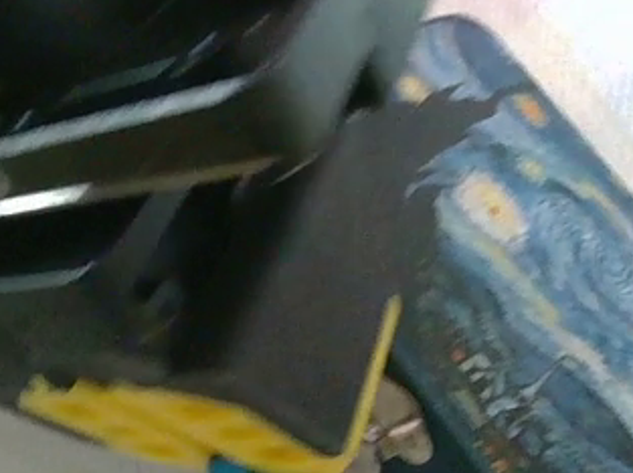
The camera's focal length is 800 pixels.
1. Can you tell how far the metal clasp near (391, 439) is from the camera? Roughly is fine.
7 in
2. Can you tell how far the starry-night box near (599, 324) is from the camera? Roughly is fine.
8 in
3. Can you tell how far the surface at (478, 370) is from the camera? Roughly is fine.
7 in
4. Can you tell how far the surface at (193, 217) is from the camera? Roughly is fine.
4 in
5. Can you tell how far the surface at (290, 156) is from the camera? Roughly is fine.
3 in
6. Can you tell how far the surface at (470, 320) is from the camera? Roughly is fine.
7 in
